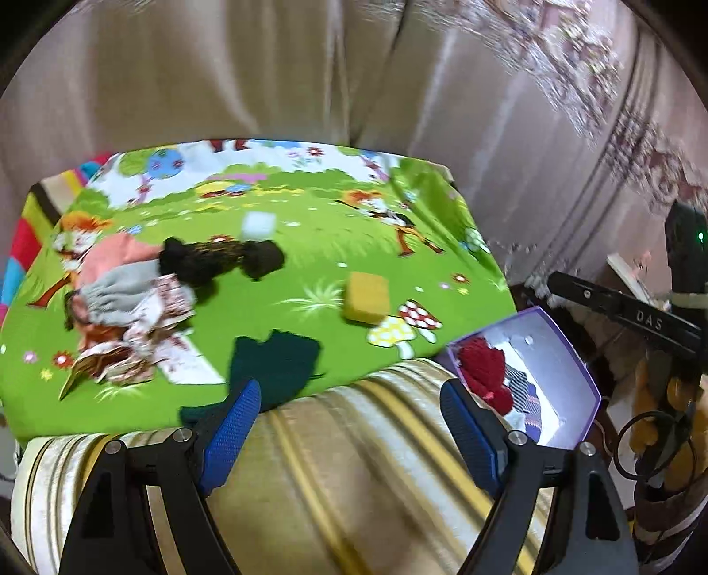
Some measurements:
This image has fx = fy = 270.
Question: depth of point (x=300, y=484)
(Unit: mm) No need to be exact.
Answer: Approx. 131 millimetres.

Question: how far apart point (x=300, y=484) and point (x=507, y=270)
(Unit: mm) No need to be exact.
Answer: Approx. 1381 millimetres.

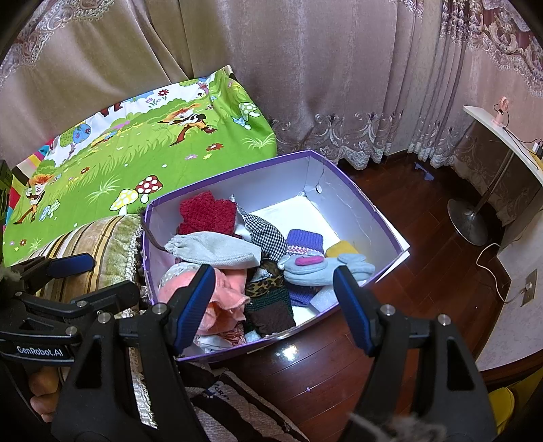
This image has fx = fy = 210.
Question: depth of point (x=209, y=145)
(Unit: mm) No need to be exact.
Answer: Approx. 404 millimetres.

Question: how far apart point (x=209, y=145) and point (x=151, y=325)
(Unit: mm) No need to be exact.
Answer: Approx. 397 millimetres.

